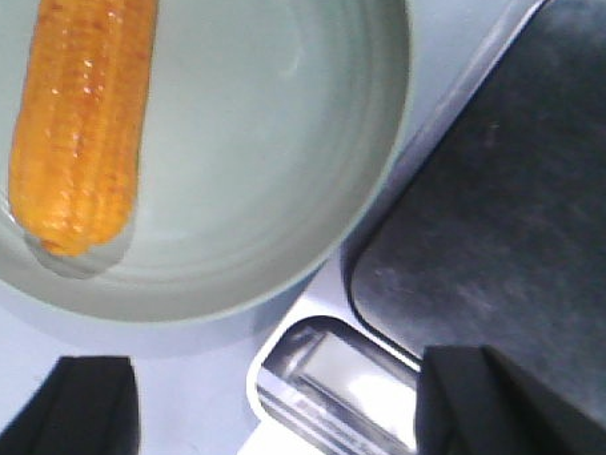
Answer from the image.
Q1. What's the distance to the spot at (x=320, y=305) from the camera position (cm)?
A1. 25 centimetres

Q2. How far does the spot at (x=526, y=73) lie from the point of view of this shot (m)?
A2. 0.22 metres

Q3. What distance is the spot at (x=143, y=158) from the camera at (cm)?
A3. 26 centimetres

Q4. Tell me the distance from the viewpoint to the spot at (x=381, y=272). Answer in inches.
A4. 9 inches

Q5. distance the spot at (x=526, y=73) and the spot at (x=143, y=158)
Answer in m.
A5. 0.14 metres

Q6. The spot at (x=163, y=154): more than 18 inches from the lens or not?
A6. no

